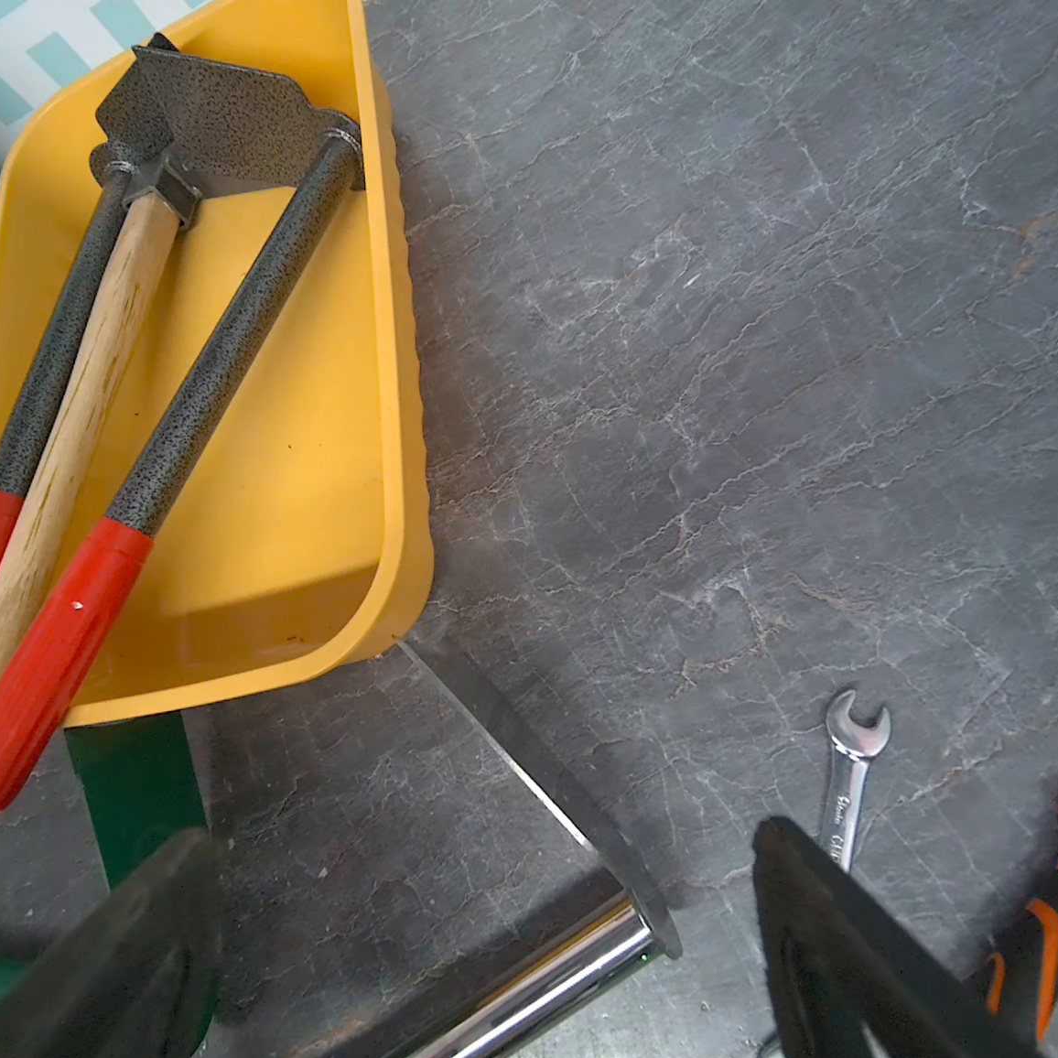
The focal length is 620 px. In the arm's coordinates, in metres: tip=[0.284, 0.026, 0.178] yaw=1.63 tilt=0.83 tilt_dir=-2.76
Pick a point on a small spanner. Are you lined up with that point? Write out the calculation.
Small spanner: pixel (850, 751)
Spot straight below the gripper: (619, 798)
Offset right in the picture ~ 0.084 m
Offset up in the picture ~ 0.017 m
Picture right, in the arm's axes = (cos(yaw), sin(yaw)) = (cos(1.63), sin(1.63)) = (-0.059, 0.998)
Picture up, in the arm's axes = (-sin(yaw), cos(yaw)) = (-0.998, -0.059)
Move = offset right * picture right + offset up * picture up = 0.084 * (-0.059, 0.998) + 0.017 * (-0.998, -0.059) = (-0.022, 0.083) m
Target = tip + move = (0.284, 0.026) + (-0.022, 0.083) = (0.262, 0.109) m
Length of the move = sqrt((-0.022)**2 + 0.083**2) = 0.086 m
Lined up (within 0.02 m)? 0.086 >= 0.02, so no
